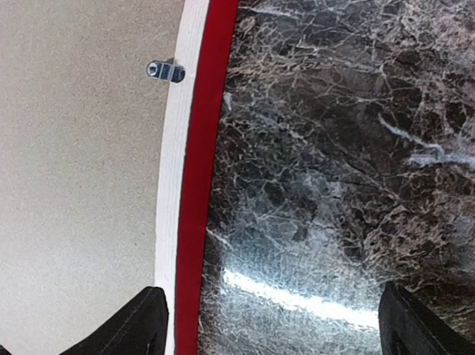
fingers to the brown backing board near (78,24) forward along the tool axis ... 127 mm
the brown backing board near (78,24) alignment move from the tool axis ... 131 mm to the left, then 88 mm up
TCP centering move for the metal clip near (167,72) ... 47 mm to the left, then 61 mm up
